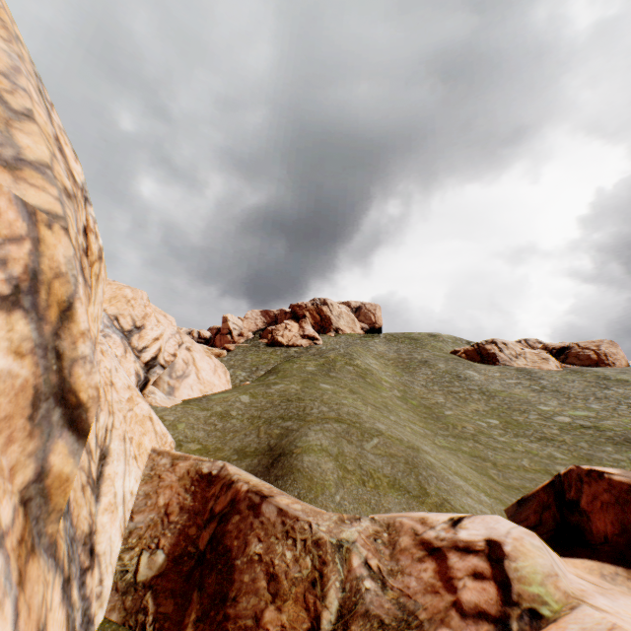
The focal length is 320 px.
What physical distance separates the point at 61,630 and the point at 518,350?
6652cm

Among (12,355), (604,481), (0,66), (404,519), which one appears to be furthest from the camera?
(604,481)

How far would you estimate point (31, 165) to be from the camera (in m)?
4.63

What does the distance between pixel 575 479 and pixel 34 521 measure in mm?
13227

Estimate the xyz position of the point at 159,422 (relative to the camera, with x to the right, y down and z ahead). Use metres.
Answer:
(-6.92, 4.74, 13.97)

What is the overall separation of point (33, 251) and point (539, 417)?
33980mm

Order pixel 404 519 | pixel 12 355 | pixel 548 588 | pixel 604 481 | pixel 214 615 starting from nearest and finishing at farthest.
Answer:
pixel 12 355
pixel 548 588
pixel 214 615
pixel 404 519
pixel 604 481

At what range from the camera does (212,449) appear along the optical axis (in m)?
15.1

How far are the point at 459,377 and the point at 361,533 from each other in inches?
1491

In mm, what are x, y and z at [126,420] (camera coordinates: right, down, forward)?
(-6616, 3679, 11055)

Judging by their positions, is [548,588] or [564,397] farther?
[564,397]

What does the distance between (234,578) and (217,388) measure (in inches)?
861

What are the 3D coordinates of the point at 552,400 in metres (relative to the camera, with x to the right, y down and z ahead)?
(24.00, 8.63, 31.94)

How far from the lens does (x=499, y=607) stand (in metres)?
5.57

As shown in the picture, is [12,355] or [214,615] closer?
[12,355]

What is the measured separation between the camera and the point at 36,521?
4051mm

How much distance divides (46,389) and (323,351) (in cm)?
5918

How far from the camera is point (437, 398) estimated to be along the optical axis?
32688 mm

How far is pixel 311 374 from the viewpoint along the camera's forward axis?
98.2ft

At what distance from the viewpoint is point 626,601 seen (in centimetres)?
618

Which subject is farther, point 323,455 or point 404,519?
point 323,455

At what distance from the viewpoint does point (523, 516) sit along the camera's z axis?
10.9m

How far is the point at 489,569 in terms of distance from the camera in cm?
616
